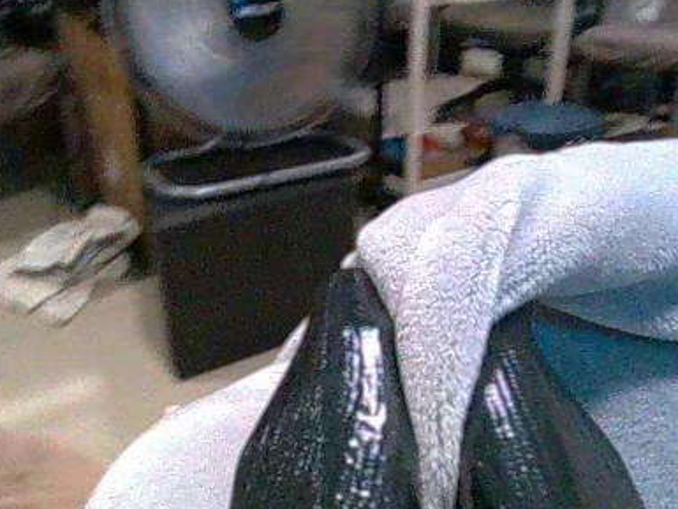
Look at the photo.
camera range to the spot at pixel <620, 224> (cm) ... 9
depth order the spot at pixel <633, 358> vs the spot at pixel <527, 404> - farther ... spot at pixel <633, 358>
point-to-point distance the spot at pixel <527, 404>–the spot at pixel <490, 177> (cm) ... 4
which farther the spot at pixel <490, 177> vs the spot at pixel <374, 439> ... spot at pixel <490, 177>
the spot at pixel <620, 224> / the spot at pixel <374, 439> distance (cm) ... 5
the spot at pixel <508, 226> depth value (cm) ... 8
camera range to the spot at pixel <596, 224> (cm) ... 9
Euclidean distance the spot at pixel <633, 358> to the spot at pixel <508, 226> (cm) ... 4
